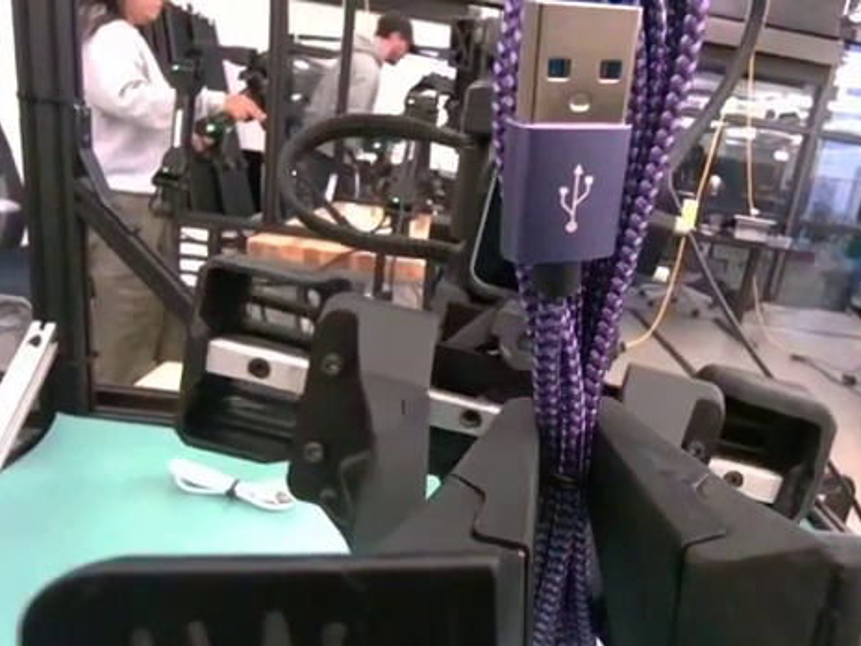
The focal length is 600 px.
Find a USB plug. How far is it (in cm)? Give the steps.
Pixel: (569, 156)
Endpoints: (506, 143), (626, 153)
Size in the image = sqrt((626 - 506)^2 + (153 - 143)^2) = 120 px
True size: about 1.5 cm
Distance from the camera = focal length * true size / size in the image = 600 * 1.5 / 120 = 7.5 cm
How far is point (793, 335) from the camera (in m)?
4.500
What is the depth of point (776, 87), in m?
4.548
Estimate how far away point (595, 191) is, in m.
0.079
